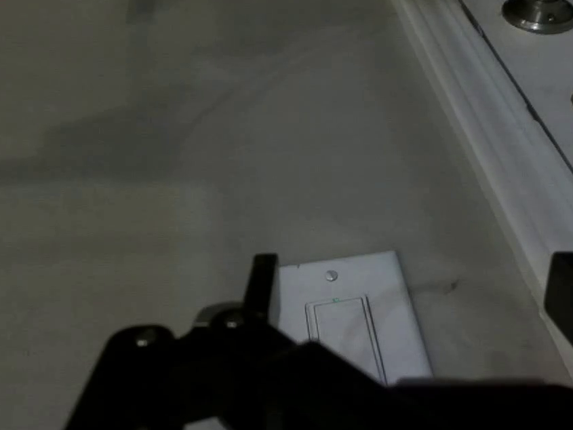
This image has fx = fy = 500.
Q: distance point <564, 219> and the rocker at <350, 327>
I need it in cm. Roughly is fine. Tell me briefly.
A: approx 15 centimetres
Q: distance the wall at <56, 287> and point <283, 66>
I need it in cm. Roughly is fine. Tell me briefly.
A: approx 24 centimetres
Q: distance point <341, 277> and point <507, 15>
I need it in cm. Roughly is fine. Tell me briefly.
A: approx 34 centimetres
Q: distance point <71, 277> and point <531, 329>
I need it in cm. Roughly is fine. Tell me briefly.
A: approx 26 centimetres
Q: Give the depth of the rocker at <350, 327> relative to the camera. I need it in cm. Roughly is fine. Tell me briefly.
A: Close to 25 centimetres.
